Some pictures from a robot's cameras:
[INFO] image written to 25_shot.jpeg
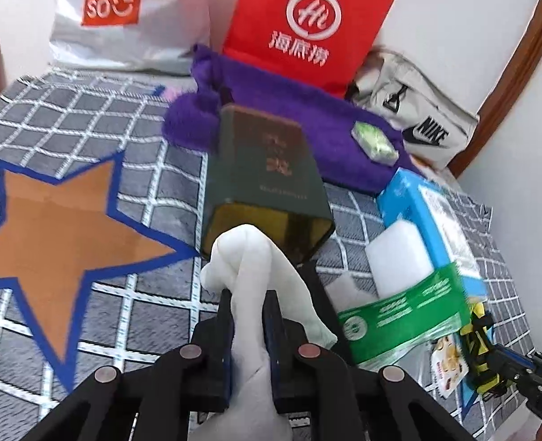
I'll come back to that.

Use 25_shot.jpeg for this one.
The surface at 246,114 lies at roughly 8.6 inches from the camera.
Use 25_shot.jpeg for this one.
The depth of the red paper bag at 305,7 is 12.6 inches.
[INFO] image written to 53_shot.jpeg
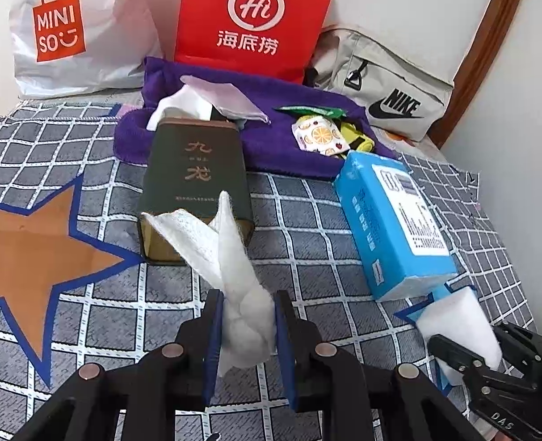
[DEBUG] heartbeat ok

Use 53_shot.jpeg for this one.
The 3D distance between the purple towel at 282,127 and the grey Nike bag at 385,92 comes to 9.5 inches.
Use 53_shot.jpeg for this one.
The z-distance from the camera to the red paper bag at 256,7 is 12.8 inches.
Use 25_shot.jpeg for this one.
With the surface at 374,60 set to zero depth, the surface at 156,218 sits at -9.5 inches.
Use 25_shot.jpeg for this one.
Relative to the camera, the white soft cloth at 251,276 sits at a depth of 4.7 inches.
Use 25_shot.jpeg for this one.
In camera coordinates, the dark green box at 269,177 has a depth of 6.8 inches.
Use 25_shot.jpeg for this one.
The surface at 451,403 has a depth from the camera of 7.2 inches.
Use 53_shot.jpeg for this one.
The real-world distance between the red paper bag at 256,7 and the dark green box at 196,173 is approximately 12.6 inches.
